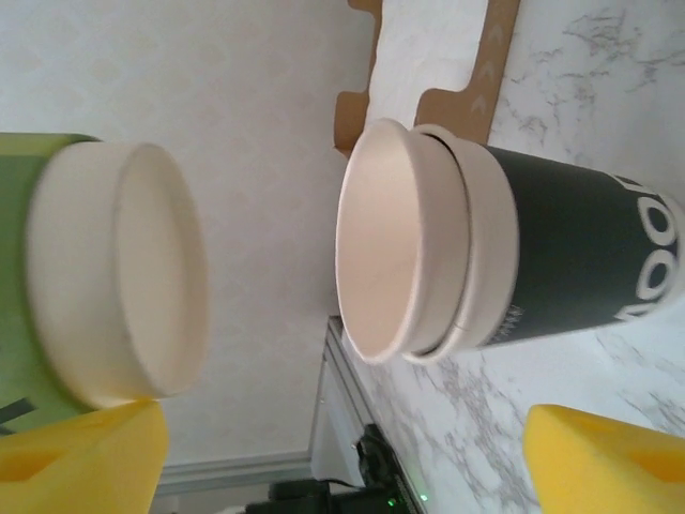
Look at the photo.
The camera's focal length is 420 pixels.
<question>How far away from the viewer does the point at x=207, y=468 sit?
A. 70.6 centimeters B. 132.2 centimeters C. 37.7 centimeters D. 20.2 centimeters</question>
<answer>A</answer>
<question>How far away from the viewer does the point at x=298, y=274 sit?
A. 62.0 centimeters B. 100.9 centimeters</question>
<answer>A</answer>
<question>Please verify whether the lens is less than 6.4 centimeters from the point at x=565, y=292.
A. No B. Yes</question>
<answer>A</answer>
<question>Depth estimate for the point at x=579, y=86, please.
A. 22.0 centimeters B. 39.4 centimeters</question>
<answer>A</answer>
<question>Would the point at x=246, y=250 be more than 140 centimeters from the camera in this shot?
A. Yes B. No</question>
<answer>B</answer>
